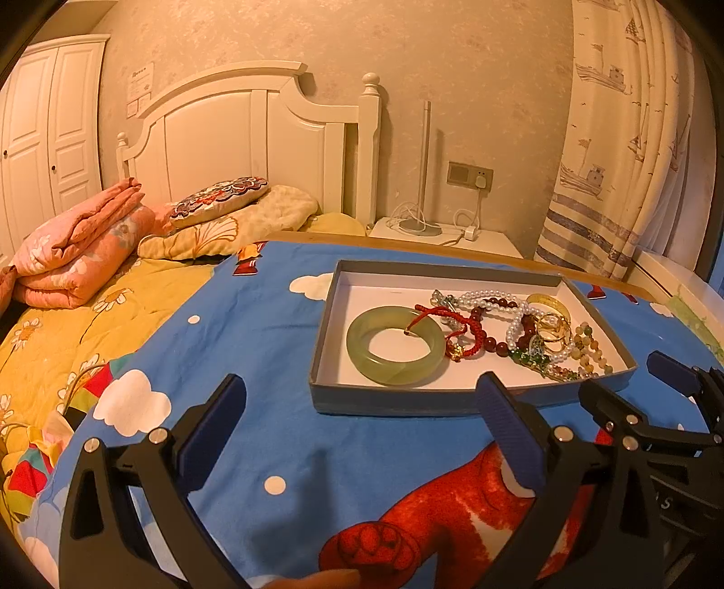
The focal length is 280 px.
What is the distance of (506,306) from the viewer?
277mm

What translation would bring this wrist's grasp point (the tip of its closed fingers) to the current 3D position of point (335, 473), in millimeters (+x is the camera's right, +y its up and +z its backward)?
(-15, -67, -9)

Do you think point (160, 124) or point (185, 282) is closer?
point (185, 282)

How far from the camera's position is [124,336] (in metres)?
0.428

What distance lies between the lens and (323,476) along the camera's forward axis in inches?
5.41

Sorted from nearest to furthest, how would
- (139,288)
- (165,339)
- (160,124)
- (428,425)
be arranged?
(428,425) → (165,339) → (139,288) → (160,124)

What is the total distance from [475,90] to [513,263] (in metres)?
0.801

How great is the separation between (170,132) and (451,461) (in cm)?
158.8

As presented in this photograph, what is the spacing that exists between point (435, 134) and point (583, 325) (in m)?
0.908

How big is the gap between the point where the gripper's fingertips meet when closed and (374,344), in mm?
102

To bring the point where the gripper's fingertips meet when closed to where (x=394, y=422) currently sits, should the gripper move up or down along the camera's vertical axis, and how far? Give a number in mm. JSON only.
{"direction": "down", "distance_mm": 47}

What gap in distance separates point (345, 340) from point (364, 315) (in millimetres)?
27

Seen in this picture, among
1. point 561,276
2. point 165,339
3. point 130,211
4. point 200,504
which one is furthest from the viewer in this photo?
point 130,211

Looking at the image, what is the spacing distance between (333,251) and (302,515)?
1.050 ft

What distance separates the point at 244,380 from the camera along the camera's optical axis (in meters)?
0.193

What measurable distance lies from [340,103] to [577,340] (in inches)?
41.78

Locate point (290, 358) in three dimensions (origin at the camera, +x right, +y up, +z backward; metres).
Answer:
(-0.057, -0.048, -0.217)

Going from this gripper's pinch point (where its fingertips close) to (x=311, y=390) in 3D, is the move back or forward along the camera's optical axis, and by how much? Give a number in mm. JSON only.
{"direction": "forward", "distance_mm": 33}

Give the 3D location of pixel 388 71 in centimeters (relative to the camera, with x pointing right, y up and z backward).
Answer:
(9.9, 83.1, -77.1)

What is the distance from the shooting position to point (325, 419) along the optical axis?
6.77 inches

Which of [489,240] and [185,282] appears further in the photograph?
[489,240]

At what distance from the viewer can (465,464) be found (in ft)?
0.468

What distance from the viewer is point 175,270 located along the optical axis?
0.699m

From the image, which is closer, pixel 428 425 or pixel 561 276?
pixel 428 425

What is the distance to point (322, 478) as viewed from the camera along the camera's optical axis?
0.448 ft

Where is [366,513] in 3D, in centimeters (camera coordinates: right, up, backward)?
(0.3, -11.6, -11.9)

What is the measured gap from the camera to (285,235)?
0.452m
